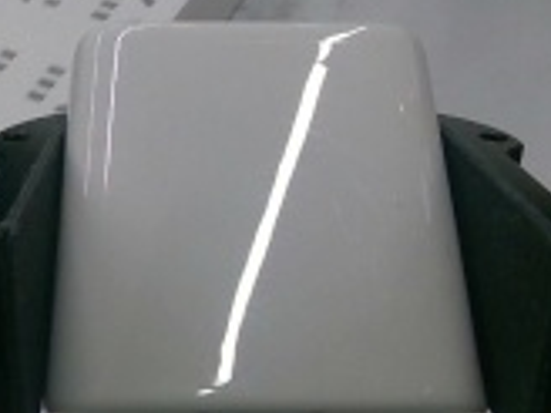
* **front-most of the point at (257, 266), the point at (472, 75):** point at (257, 266)
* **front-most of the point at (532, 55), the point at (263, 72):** point at (263, 72)
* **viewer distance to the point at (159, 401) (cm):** 8
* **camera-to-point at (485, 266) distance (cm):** 9
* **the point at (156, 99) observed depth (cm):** 10
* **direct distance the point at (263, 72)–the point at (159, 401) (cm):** 4
